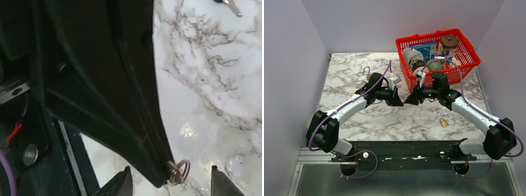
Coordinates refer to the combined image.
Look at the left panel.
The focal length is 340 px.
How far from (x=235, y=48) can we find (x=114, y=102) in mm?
244

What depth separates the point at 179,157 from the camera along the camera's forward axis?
361 millimetres

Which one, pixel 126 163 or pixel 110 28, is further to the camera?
pixel 126 163

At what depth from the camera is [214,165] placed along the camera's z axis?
1.094 ft

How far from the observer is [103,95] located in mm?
151

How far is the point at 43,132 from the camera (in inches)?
19.54

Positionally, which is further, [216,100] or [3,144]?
[3,144]

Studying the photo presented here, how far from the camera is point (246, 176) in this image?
310mm

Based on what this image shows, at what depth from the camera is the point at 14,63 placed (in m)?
0.178

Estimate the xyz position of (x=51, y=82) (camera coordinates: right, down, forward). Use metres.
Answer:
(-0.038, -0.007, 0.176)

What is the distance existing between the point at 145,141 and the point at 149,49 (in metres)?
0.045

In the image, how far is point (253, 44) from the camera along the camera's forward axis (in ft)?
1.147

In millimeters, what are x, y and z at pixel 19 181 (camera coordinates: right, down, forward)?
(-155, 119, 500)

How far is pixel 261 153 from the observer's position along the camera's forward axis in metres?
0.308

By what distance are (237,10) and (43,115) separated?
30.5cm

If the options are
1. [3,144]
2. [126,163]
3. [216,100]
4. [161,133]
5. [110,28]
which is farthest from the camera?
[3,144]

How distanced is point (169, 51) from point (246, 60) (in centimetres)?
10.0
